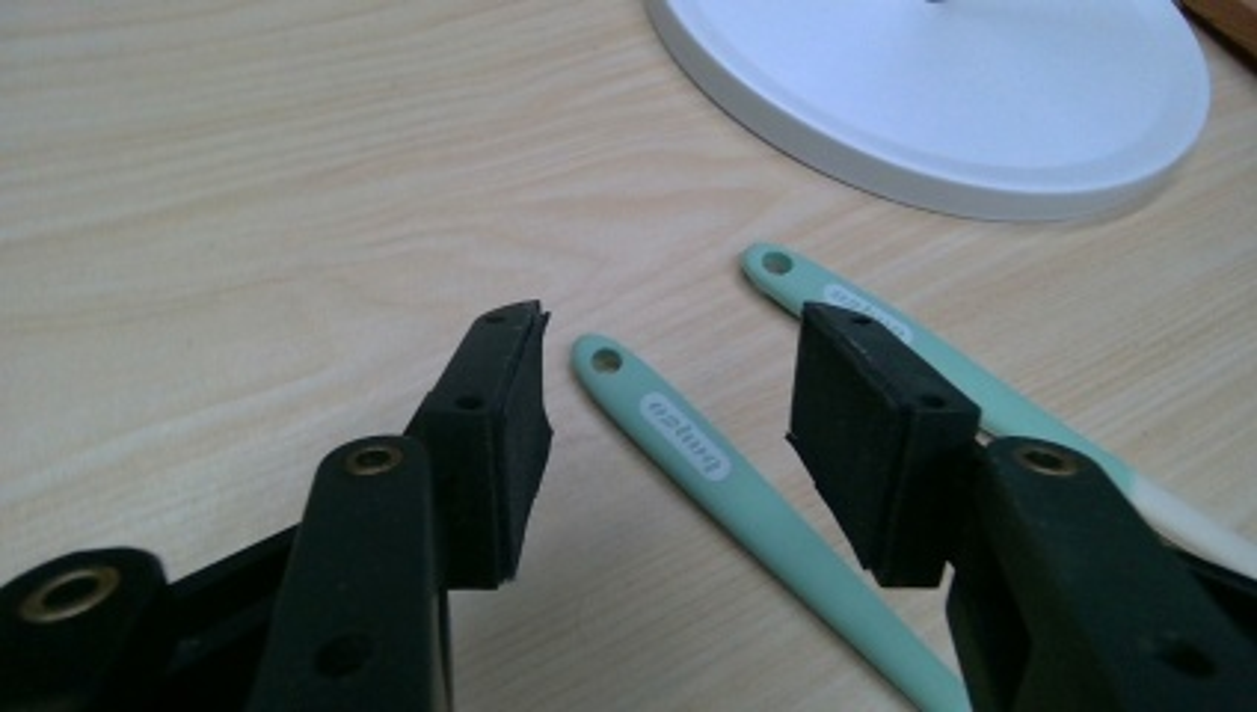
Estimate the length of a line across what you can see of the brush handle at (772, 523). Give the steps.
Physical size ≈ 1.3 cm
Endpoints: (749, 548), (790, 506)
Size in pixels = √((790 − 749)² + (548 − 506)²) = 59 px
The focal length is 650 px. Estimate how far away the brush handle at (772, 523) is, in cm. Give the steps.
Distance from the camera = focal length × physical size / size in pixels = 650 × 1.3 / 59 = 14.3 cm
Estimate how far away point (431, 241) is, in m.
0.165
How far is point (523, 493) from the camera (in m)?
0.088
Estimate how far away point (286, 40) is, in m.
0.196
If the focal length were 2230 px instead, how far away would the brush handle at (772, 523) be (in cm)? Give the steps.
Distance from the camera = focal length × physical size / size in pixels = 2230 × 1.3 / 59 = 49.1 cm
